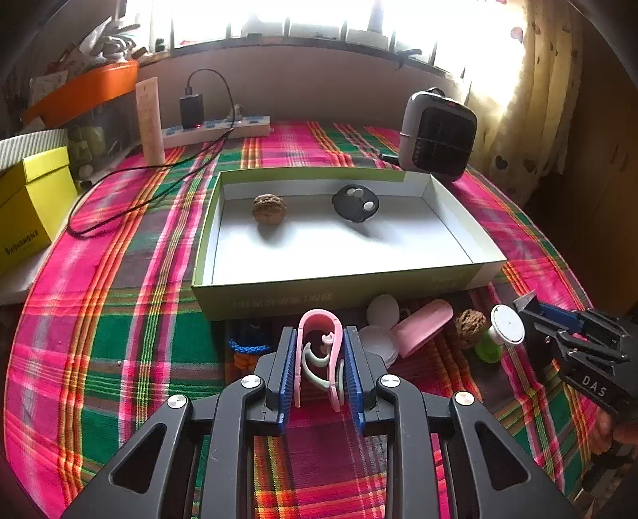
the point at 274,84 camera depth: 45.4 cm
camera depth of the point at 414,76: 48.5 cm
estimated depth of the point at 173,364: 12.6 cm
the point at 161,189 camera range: 25.4 cm
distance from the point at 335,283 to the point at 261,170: 15.1 cm
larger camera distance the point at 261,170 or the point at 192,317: the point at 261,170
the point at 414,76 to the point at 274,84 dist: 38.8 cm
